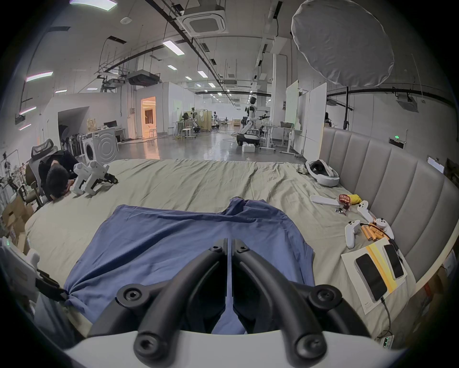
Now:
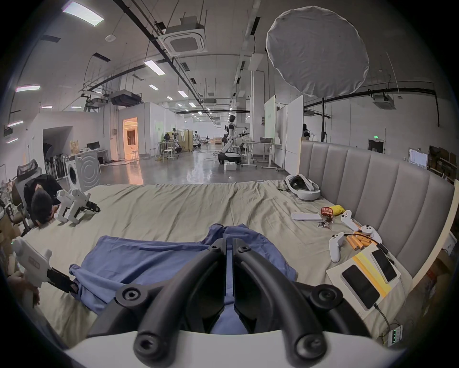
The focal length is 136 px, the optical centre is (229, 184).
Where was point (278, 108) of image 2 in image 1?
[300, 93]
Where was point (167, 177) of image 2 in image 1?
[184, 155]
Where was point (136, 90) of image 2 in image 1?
[154, 70]
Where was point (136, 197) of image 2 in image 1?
[155, 170]
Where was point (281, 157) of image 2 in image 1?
[300, 143]
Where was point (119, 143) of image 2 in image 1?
[137, 122]
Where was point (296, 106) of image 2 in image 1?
[319, 93]
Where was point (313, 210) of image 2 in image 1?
[332, 196]
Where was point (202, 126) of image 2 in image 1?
[221, 107]
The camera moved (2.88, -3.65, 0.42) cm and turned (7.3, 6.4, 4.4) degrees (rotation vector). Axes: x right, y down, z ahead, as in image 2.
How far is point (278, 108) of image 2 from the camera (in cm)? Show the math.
Same point in image 1: (300, 93)
Lens distortion: too large to triangulate
Depth ~ 360.9 cm
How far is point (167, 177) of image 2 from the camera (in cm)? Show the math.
Same point in image 1: (184, 155)
Lens distortion: too large to triangulate
Depth ~ 306.4 cm
